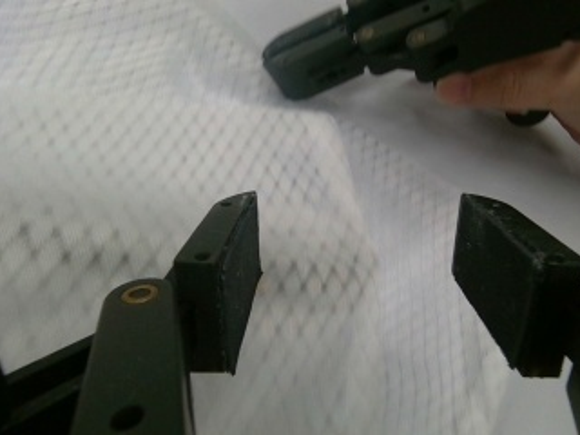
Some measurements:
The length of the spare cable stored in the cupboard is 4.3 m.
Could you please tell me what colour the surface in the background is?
White or pale grey

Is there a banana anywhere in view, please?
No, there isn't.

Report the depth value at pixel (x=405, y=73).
22.2 cm

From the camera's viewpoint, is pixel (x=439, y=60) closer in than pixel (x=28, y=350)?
no

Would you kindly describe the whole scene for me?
A pale, mesh-like material with soft folds fills much of the view. Black gripper jaws reach in from the lower left and the right. At the top right, part of a hand is visible beside another dark mechanical device.

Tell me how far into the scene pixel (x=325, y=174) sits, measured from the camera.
17.7 cm

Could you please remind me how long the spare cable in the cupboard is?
The spare cable in the cupboard is 4.3 m long.

